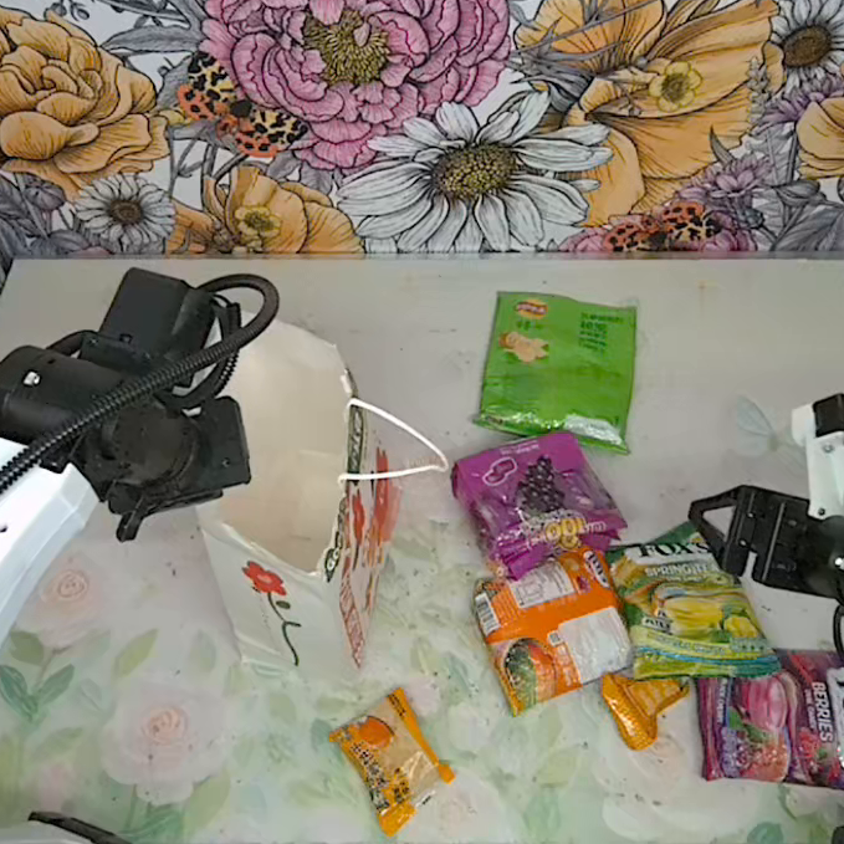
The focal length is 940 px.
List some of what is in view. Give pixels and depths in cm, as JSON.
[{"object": "purple Fox's berries candy bag", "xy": [808, 720], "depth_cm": 83.0}, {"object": "small orange yellow snack packet", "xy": [387, 750], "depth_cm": 82.7}]
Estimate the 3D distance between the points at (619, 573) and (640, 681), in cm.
10.9
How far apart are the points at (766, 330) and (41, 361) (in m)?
0.929
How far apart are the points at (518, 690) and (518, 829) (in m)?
0.113
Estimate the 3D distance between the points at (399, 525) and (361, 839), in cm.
29.8
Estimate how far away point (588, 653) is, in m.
0.878
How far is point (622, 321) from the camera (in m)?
1.155
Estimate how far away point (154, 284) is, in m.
0.572
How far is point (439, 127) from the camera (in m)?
1.113
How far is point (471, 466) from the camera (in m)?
0.956
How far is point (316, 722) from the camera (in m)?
0.859
